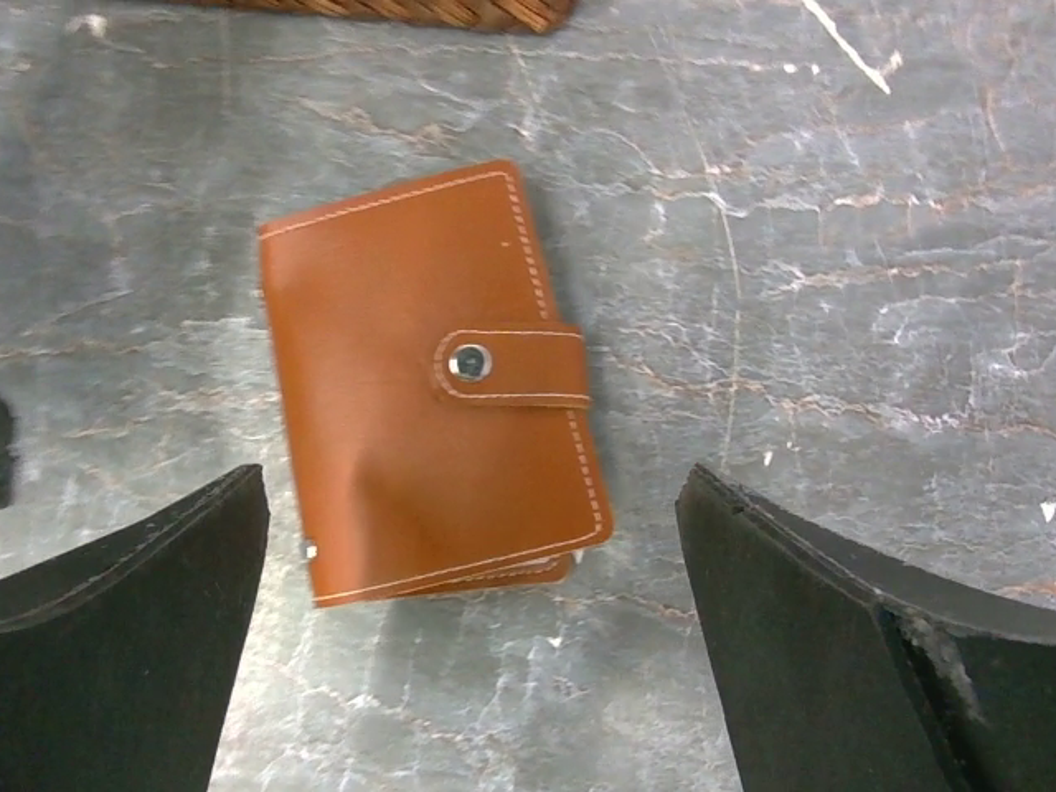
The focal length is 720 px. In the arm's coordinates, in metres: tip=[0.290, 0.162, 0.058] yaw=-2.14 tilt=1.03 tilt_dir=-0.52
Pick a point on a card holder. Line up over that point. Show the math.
Card holder: at (428, 347)
Where the gripper would land: (483, 482)
Gap right in the image ≈ -0.014 m
Gap up in the image ≈ 0.034 m
Image right, in the arm's axes = (cos(yaw), sin(yaw)) = (cos(-2.14), sin(-2.14)) = (-0.539, -0.842)
Image up, in the arm's axes = (-sin(yaw), cos(yaw)) = (0.842, -0.539)
Move = gap right × image right + gap up × image up = -0.014 × (-0.539, -0.842) + 0.034 × (0.842, -0.539) = (0.036, -0.007) m
Target = tip + move = (0.290, 0.162) + (0.036, -0.007) = (0.326, 0.155) m
Distance to move = √(0.036² + (-0.007)²) = 0.037 m
Lined up to begin with (within 0.02 m)? 0.037 ≥ 0.02, so no
